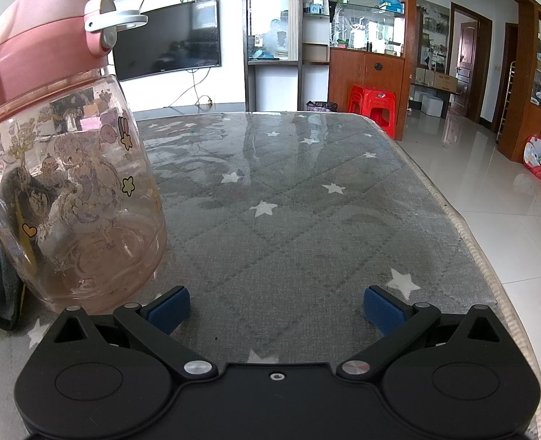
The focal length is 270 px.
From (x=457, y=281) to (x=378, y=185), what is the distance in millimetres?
141

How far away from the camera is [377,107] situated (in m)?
1.819

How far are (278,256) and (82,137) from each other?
150 millimetres

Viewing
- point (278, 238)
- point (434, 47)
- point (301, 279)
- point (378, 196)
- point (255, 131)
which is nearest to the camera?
point (301, 279)

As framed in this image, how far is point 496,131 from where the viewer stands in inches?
120.66

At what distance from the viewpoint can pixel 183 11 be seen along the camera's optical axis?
1.687 m

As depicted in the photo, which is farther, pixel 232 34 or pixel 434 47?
pixel 434 47

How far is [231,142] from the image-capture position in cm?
37.8

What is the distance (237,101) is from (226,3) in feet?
3.035

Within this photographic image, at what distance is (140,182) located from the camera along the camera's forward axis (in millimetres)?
150

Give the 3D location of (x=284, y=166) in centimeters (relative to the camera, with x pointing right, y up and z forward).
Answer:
(1.7, 6.3, 31.3)

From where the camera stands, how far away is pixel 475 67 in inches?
127.10

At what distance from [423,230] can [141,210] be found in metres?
0.226

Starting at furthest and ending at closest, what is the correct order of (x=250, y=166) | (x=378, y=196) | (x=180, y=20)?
(x=180, y=20) > (x=250, y=166) > (x=378, y=196)

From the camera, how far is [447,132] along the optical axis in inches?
114.30

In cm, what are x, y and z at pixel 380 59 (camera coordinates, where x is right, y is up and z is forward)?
(93.3, 138.5, 187.4)

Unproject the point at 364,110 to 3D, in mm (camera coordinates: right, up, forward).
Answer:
(702, 833, 1831)

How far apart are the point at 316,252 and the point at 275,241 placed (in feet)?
0.108

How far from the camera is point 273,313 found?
0.506 ft

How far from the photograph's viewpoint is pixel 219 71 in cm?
206.4

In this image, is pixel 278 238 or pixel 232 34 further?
pixel 232 34

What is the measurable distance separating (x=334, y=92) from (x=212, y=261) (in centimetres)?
226.1

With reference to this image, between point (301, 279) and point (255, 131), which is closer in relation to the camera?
point (301, 279)
